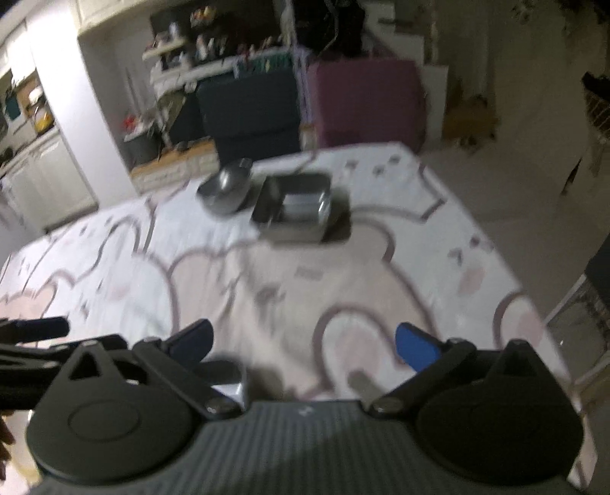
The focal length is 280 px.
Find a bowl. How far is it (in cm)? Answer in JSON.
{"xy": [223, 193], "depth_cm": 41.5}
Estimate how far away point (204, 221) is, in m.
0.439
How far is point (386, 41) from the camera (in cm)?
146.2
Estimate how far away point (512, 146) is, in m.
1.940
